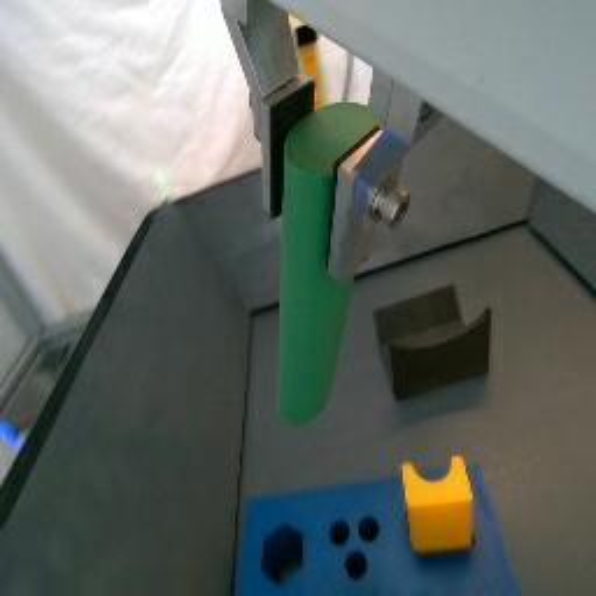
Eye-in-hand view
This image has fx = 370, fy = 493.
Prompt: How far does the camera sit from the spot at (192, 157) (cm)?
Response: Looks like 75.9 cm.

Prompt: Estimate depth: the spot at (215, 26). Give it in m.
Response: Roughly 0.672 m from the viewpoint.

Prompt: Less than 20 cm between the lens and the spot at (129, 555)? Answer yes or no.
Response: No

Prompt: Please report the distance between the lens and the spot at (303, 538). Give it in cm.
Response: Close to 33.8 cm.

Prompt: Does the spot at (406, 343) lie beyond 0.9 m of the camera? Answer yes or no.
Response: No

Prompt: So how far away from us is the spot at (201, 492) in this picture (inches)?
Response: The spot at (201, 492) sits about 16.2 in away.

